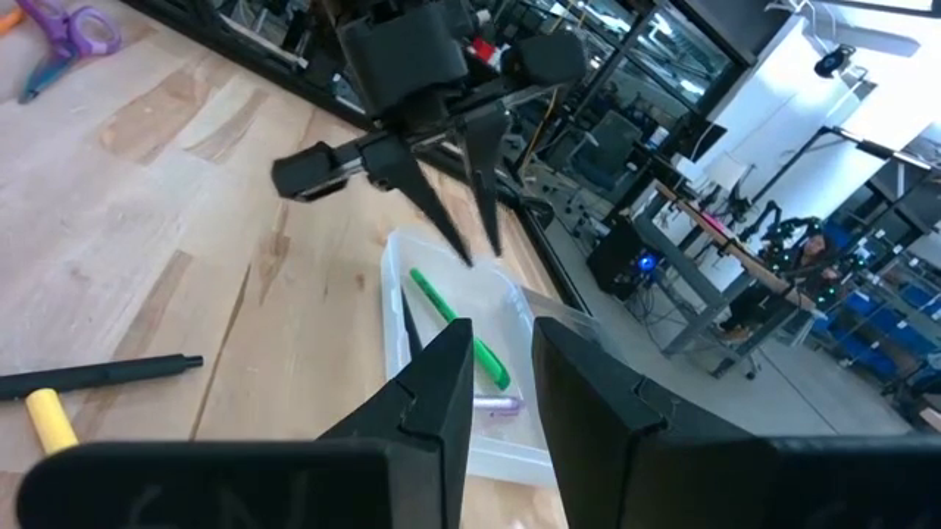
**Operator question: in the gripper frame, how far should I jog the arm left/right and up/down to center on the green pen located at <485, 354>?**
0.4 centimetres to the right; 14.2 centimetres down.

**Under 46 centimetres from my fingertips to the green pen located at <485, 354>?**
Yep.

